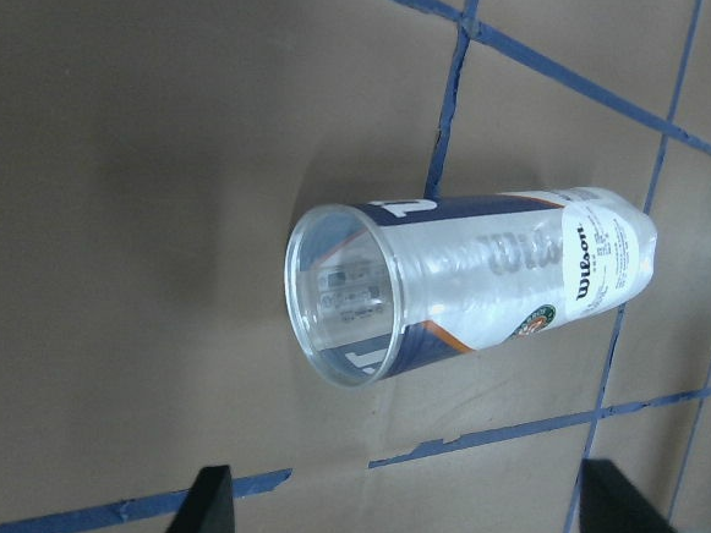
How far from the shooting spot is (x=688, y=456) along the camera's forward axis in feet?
2.082

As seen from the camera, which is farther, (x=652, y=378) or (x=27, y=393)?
(x=652, y=378)

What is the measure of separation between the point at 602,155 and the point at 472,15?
0.160 metres

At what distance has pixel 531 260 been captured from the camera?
0.250 metres

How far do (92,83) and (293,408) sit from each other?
6.53 inches

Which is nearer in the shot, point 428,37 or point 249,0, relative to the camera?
point 249,0

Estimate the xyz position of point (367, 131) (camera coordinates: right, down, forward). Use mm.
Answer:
(6, -64, 267)

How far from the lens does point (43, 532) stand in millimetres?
215

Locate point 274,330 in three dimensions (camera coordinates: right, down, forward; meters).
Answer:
(-0.037, 0.029, 0.259)

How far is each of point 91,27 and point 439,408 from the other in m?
0.267

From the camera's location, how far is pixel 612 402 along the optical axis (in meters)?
0.486

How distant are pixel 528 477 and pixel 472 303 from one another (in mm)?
260

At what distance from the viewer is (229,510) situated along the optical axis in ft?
0.469

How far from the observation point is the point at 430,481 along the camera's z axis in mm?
354

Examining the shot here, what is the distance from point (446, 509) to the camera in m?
0.371

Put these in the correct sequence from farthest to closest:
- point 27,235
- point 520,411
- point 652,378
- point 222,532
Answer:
1. point 652,378
2. point 520,411
3. point 27,235
4. point 222,532

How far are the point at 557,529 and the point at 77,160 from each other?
465mm

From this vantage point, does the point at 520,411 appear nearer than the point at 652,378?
Yes

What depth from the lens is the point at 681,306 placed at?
0.530 meters

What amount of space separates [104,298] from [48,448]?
5.9 centimetres

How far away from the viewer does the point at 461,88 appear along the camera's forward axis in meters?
0.298

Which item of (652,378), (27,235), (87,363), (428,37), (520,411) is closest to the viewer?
(27,235)

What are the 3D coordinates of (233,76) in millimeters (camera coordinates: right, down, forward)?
(-48, -74, 222)
